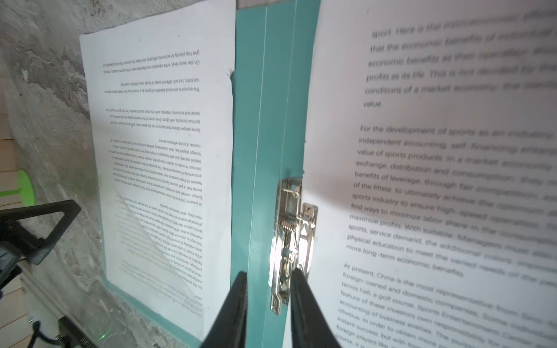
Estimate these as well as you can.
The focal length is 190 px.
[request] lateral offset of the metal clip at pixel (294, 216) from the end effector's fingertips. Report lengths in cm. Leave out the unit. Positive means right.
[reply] 2.3
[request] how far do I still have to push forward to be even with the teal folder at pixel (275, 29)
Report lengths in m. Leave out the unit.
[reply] 0.092
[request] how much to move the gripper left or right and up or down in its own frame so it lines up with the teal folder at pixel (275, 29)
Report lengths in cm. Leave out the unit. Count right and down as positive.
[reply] [0.9, -10.8]
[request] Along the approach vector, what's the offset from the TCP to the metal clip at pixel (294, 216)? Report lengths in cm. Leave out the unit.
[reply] 5.1
